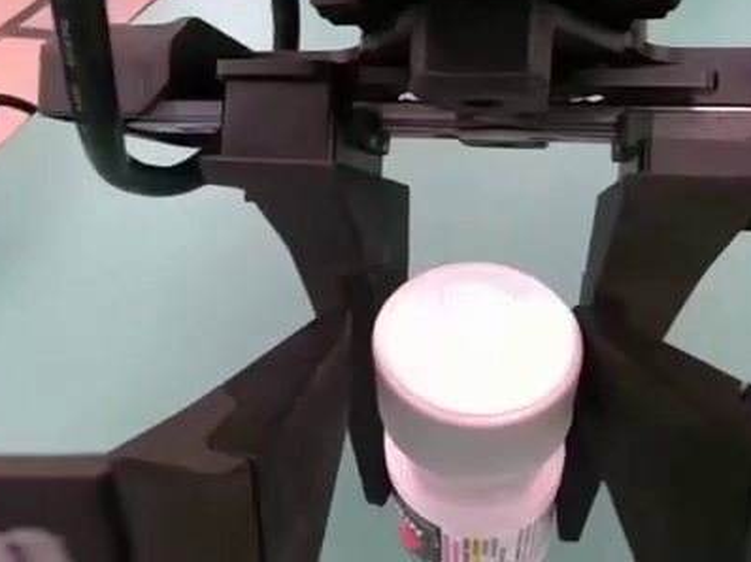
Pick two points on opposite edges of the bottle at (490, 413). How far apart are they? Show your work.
Physical size ≈ 3.0 cm
Edge pixels: (380, 413), (572, 413)
Size in pixels = 572 − 380 = 192 px
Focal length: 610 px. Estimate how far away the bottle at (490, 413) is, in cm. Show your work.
Distance = focal length × physical size ÷ size in pixels = 610 × 3.0 ÷ 192 = 9.5 cm
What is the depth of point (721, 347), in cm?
19.8
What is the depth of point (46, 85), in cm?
12.3
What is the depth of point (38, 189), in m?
0.263
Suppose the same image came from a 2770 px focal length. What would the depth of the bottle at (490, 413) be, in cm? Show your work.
Distance = focal length × physical size ÷ size in pixels = 2770 × 3.0 ÷ 192 = 43.3 cm
